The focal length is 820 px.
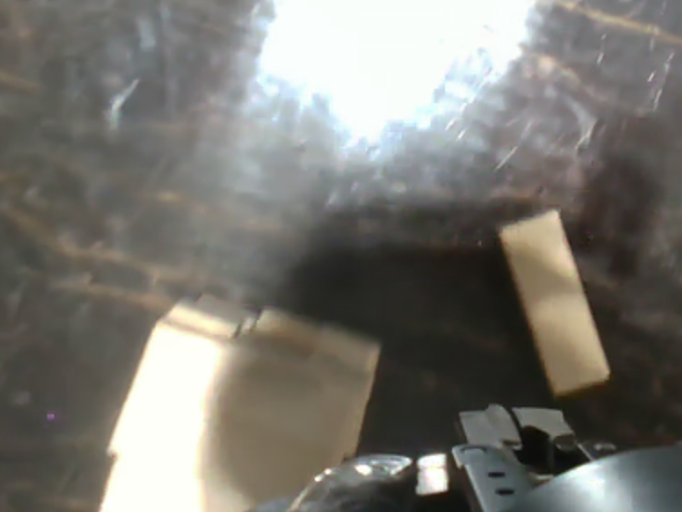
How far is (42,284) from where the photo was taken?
14.12 inches

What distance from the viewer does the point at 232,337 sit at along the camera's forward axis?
0.299 metres

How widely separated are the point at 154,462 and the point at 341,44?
17.9cm

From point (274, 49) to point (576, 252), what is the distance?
154mm

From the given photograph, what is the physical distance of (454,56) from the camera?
337 millimetres

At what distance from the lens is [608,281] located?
0.351m

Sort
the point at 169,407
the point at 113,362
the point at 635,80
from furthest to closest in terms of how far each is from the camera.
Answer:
the point at 113,362
the point at 635,80
the point at 169,407

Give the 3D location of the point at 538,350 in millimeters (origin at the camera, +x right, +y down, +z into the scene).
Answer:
(86, 41, 357)

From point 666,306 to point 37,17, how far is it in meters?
0.291

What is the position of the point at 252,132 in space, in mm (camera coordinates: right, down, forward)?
(-37, -52, 345)

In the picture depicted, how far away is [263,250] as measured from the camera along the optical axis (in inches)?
13.91

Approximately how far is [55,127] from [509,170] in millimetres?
191

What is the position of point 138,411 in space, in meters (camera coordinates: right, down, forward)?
(-0.071, 0.055, 0.292)

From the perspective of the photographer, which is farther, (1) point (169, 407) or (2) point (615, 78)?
(2) point (615, 78)

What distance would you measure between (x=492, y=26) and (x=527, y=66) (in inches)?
0.85

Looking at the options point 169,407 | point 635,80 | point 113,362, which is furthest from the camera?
point 113,362

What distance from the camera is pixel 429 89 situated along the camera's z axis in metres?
0.339

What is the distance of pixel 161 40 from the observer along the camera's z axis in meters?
0.339

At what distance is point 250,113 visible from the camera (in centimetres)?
34.3

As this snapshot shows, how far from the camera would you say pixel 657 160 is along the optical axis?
341mm

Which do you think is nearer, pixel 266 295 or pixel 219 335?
pixel 219 335

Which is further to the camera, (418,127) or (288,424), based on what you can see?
(418,127)

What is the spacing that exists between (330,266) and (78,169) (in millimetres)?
113
